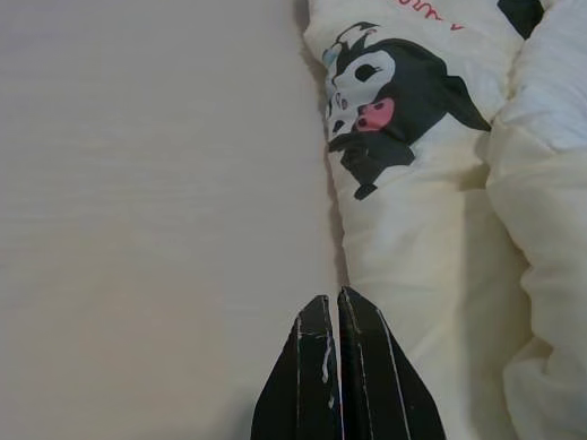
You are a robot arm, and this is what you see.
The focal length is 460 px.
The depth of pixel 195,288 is 29.4 centimetres.
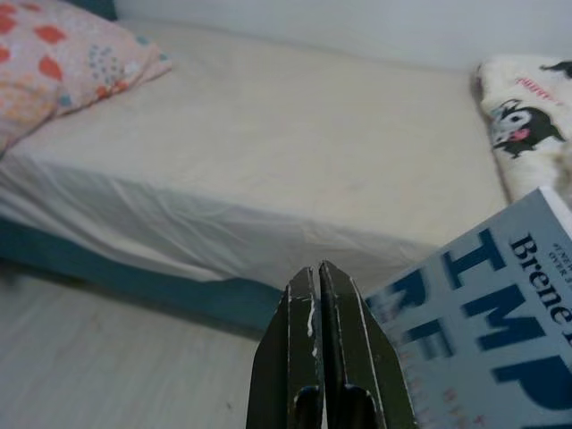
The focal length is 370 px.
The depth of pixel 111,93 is 87.4 centimetres.
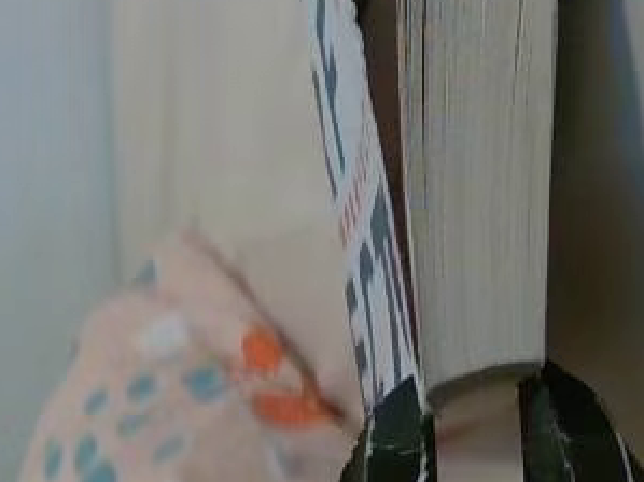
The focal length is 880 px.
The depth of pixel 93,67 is 81.3 centimetres.
